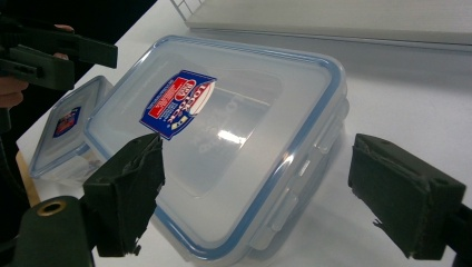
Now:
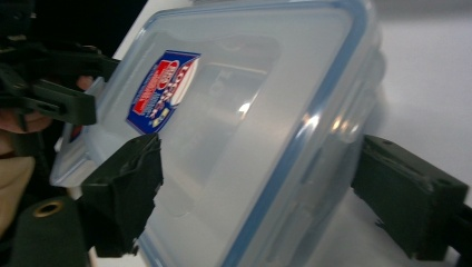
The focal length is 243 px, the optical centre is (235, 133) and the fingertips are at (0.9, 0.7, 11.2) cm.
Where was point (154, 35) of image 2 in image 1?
[167, 54]
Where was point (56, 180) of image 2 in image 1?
[35, 173]
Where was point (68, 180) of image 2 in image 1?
[50, 173]
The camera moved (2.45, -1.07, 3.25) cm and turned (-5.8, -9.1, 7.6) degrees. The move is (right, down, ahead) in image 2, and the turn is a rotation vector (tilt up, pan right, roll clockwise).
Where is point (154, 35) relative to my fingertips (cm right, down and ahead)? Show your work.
Same point in image 1: (167, 54)
Lens distortion: small
Without the rotation = (167, 54) rotated by (5.8, 9.1, -7.6) degrees = (194, 36)
Shift in x = 194 − 154 = 40 px
Pixels from centre = 194 − 235 = -41 px
Depth = (focal length × move right − pixels from centre × move ahead) ÷ shift = (243 × 2.45 − (-41) × 3.25) ÷ 40 = (595.35 − (-133.25)) ÷ 40 = 728.6 ÷ 40 = 18.2 cm
Right of the camera = (x − centre x) × depth ÷ focal length = (154 − 235) × 18.2 ÷ 243 = -6.1 cm
Down from the camera = (y − centre y) × depth ÷ focal length = (35 − 133) × 18.2 ÷ 243 = -7.3 cm
From the fingertips = (right, down, depth) − fingertips = (-6.1, -7.3, 18.2) − (0.9, 0.7, 11.2) = (-7.0, -8.0, 7.0) cm
Between the fingers? no
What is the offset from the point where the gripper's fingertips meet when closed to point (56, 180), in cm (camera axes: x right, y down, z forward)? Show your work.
Same point in image 1: (35, 173)
Lens distortion: small
Without the rotation = (35, 173) rotated by (5.8, 9.1, -7.6) degrees = (99, 166)
Shift in x = 99 − 56 = 43 px
Pixels from centre = 99 − 235 = -136 px
Depth = (focal length × move right − pixels from centre × move ahead) ÷ shift = (243 × 2.45 − (-136) × 3.25) ÷ 43 = (595.35 − (-442)) ÷ 43 = 1037.35 ÷ 43 = 24.1 cm
Right of the camera ≈ -18.0 cm
Down from the camera ≈ 4.8 cm
From the fingertips = (right, down, depth) − fingertips = (-18.0, 4.8, 24.1) − (0.9, 0.7, 11.2) = (-18.9, 4.1, 12.9) cm
Between the fingers? no
